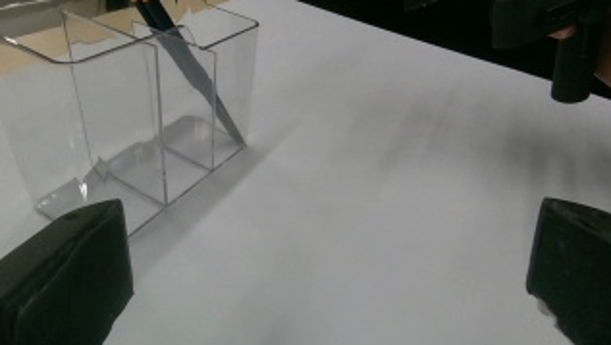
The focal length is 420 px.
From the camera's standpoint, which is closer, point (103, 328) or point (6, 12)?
point (103, 328)

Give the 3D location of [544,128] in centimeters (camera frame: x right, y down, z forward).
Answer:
(21.4, -3.9, 38.4)

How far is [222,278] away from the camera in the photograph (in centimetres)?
20.4

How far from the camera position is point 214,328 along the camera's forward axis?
7.18 inches

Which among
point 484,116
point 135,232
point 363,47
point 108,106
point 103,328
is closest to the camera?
point 103,328

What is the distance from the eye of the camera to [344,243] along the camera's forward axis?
23.6 centimetres

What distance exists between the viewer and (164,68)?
184mm

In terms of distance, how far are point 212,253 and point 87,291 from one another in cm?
15.3

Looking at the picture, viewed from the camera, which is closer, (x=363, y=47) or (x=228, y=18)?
(x=228, y=18)

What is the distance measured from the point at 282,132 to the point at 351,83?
114 millimetres

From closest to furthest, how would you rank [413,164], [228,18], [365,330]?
[365,330]
[228,18]
[413,164]

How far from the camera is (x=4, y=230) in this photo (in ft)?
0.669

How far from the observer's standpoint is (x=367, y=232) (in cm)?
24.6

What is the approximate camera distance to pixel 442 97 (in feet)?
1.316

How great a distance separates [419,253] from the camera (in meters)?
0.239

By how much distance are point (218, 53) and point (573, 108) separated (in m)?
0.373

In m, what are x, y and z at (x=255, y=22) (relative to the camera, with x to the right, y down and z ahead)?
(-0.029, -0.086, 0.243)

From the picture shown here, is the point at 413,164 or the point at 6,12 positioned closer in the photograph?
the point at 6,12

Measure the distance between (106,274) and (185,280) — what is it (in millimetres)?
135

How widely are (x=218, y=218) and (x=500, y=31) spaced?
0.561ft

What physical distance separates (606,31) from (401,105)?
0.150 m

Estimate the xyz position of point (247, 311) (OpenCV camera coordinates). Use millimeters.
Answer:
(-27, 65, 192)

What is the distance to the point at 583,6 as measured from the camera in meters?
0.200
